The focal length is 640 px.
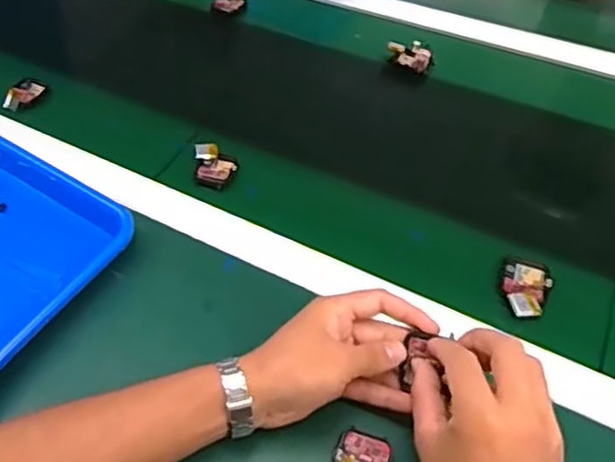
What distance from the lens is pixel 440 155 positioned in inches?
50.06

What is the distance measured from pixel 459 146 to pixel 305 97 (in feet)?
1.155

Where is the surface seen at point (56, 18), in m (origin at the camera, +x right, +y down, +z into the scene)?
(-0.832, -0.705, 1.975)

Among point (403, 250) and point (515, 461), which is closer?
point (515, 461)

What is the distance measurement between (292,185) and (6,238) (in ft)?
0.897

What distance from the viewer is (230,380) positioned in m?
0.423

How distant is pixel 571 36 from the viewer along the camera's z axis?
0.892 m

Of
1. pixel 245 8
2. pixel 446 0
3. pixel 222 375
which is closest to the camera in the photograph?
pixel 222 375

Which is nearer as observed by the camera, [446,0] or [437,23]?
[437,23]

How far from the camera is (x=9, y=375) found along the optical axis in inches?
18.76

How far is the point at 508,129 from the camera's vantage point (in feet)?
3.917

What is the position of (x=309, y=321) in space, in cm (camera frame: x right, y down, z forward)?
(-0.1, 6.2, 45.4)

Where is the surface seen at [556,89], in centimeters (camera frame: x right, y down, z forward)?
(43.1, -25.5, 122.8)

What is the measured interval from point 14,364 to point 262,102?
101.4 cm

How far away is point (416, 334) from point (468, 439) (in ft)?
0.313

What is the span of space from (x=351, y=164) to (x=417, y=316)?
3.203 ft

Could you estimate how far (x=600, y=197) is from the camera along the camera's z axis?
1.176 m

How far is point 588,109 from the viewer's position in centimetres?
120.8

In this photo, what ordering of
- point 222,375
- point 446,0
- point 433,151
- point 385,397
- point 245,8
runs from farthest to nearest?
point 433,151 → point 446,0 → point 245,8 → point 385,397 → point 222,375

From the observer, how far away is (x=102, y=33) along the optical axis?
2.119 meters

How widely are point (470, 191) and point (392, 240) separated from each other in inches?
26.88

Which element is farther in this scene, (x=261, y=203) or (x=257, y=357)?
(x=261, y=203)

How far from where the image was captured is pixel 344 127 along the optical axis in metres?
1.413
